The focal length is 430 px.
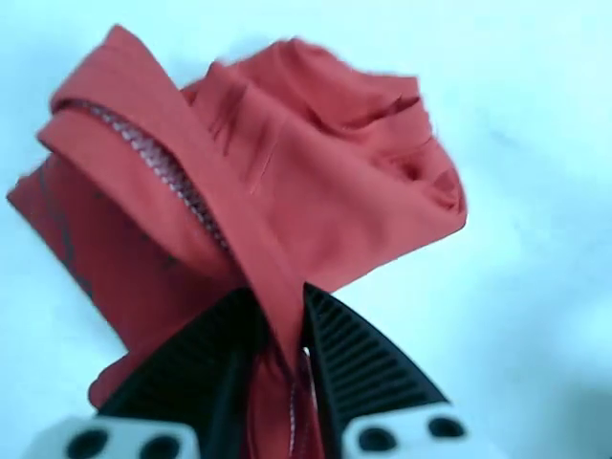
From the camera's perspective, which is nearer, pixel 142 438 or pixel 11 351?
pixel 142 438

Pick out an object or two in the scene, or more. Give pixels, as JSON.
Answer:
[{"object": "red shirt", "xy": [316, 182]}]

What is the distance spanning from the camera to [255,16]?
0.624 feet

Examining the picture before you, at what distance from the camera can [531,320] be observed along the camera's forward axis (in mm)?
230

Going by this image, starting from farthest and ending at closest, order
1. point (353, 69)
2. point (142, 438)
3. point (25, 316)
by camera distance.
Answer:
point (25, 316) → point (353, 69) → point (142, 438)

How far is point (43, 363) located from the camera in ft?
0.786

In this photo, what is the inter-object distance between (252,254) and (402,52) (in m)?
0.125

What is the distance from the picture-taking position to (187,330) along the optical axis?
0.105 meters

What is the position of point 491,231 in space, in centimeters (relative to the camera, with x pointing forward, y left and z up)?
(21.7, -9.3, -0.1)

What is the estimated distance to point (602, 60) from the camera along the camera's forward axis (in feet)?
0.634

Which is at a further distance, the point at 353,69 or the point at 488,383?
the point at 488,383

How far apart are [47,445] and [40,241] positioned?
7.00 inches

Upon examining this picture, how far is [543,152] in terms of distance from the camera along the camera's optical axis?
8.08 inches

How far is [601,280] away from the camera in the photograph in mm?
223

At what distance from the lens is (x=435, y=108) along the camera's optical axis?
0.200 meters

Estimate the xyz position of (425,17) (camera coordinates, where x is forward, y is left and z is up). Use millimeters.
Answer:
(190, -52, 93)

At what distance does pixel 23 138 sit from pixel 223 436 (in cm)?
18.8

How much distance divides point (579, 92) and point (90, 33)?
8.71 inches
